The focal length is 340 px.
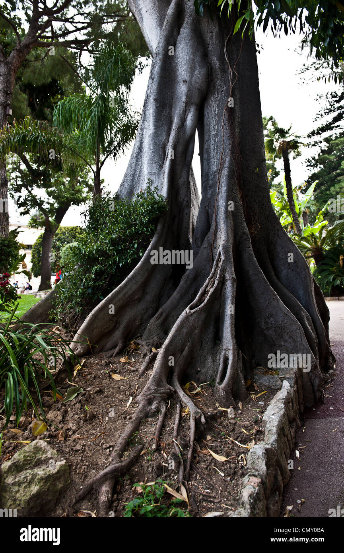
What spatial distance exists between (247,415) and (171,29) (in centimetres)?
590

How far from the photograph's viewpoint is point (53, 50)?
1279 centimetres

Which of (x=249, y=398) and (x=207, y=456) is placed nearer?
(x=207, y=456)

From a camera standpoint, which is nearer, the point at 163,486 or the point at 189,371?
the point at 163,486

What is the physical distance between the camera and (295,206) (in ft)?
65.9

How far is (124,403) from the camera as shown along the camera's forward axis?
322 cm

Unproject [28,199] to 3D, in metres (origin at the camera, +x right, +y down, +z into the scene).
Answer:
(-8.64, -4.62, 20.72)

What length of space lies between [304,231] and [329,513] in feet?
55.6

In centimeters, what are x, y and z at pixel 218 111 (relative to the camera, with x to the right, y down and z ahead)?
(71, -254, 531)

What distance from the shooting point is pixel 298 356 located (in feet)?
13.2

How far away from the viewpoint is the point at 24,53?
38.1ft

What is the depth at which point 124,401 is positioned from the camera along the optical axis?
326 cm

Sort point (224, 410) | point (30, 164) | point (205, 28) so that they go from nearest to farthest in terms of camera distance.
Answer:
point (224, 410) < point (205, 28) < point (30, 164)

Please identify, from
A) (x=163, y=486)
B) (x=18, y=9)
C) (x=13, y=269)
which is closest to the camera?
(x=163, y=486)

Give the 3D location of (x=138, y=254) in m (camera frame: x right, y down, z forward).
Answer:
(-0.48, -0.32, 4.91)

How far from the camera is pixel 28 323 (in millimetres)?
3301

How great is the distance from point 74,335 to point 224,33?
5.26 meters

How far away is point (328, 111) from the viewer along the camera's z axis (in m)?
17.2

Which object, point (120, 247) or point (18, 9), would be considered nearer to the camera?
point (120, 247)

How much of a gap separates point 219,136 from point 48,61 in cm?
1191

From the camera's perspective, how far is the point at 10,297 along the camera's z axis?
6215 mm

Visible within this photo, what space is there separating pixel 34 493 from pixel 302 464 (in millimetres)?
2154

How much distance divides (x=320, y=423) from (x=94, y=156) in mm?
8993
